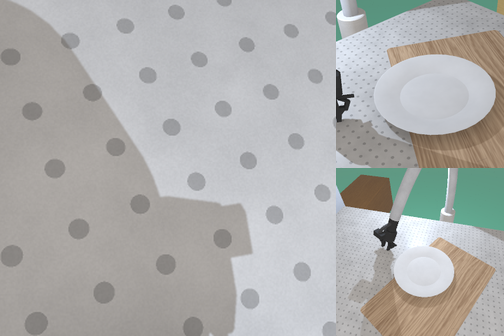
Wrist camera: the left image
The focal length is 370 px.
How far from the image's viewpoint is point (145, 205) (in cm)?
12.1

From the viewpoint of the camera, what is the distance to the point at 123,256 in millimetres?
115

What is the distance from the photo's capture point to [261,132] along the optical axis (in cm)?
13.8

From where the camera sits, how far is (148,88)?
13.4 centimetres

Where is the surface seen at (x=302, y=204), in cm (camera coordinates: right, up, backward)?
(4.8, -1.3, -13.3)

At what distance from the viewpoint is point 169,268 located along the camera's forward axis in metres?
0.117

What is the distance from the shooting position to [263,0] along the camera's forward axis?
0.508 ft

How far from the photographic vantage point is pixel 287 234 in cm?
12.8

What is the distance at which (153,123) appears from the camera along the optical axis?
130mm

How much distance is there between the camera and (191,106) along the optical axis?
0.135m
